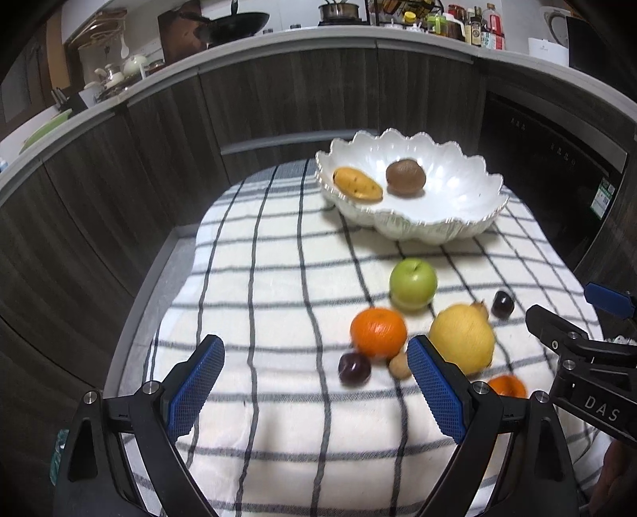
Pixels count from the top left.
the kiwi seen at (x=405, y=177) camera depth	32.6 centimeters
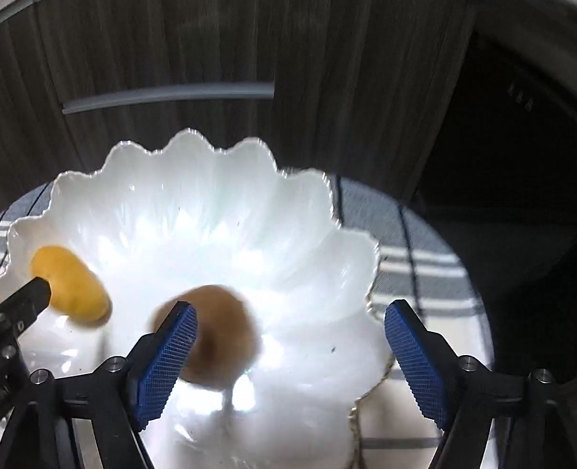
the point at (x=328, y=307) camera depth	18.3 centimeters
